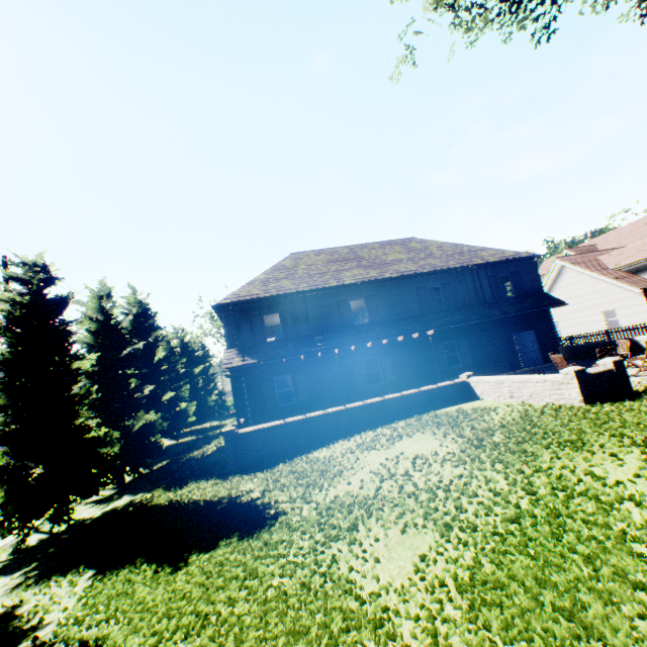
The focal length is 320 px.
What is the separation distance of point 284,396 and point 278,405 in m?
6.06

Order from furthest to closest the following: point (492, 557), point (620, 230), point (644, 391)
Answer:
point (620, 230) → point (644, 391) → point (492, 557)

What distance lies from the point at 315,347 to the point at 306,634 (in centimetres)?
1364

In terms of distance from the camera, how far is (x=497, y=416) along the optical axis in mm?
9797

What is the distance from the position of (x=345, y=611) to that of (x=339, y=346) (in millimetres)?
13498

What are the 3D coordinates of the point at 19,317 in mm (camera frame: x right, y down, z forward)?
(-11621, -213, 12375)

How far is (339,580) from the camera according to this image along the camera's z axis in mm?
4188

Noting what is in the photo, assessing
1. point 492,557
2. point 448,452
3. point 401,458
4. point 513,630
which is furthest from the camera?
point 401,458

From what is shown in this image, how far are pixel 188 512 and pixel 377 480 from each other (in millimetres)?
5853

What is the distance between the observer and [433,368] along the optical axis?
18969 mm

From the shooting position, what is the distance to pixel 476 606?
10.6 feet

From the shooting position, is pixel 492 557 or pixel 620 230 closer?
pixel 492 557

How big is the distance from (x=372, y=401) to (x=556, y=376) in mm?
6145

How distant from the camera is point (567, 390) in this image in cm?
914

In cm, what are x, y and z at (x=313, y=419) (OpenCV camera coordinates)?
(-37, 366, 1241)

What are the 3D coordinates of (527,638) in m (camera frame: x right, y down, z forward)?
(1.74, 2.70, 2.77)

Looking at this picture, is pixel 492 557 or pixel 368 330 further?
pixel 368 330

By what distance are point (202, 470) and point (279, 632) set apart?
10.8m

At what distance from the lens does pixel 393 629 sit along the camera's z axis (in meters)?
3.24

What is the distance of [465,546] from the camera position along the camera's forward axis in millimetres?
4199

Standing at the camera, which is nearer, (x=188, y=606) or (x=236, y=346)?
(x=188, y=606)

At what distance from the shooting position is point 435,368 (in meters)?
19.0

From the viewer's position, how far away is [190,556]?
6.49 meters
